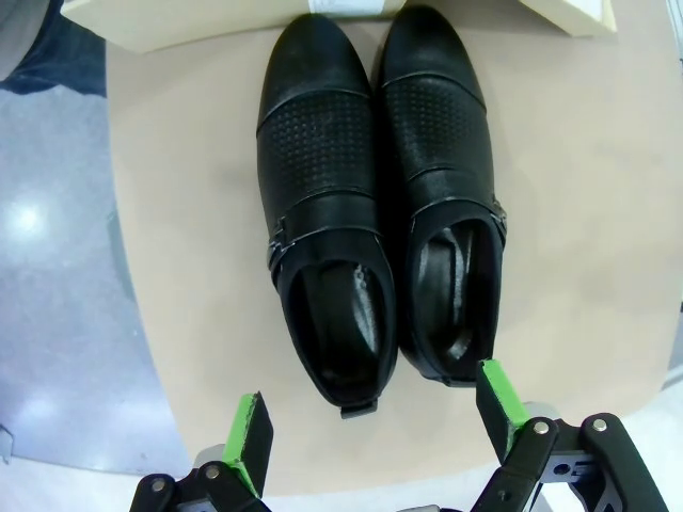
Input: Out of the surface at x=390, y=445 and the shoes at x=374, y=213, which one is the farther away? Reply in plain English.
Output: Given the surface at x=390, y=445 and the shoes at x=374, y=213, the farther one from the lens is the surface at x=390, y=445.
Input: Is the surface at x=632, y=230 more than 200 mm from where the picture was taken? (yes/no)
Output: yes
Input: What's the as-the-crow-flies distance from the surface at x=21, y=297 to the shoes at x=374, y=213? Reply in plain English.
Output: Straight-line distance, the surface at x=21, y=297 to the shoes at x=374, y=213: 1612 mm.
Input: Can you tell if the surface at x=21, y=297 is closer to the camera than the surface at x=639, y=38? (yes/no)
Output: no
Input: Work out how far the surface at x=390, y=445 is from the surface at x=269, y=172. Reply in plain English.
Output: The surface at x=390, y=445 and the surface at x=269, y=172 are 286 mm apart.
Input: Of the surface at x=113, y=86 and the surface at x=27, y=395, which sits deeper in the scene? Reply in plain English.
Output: Comparing how far the surface at x=113, y=86 and the surface at x=27, y=395 are from the camera, the farther is the surface at x=27, y=395.
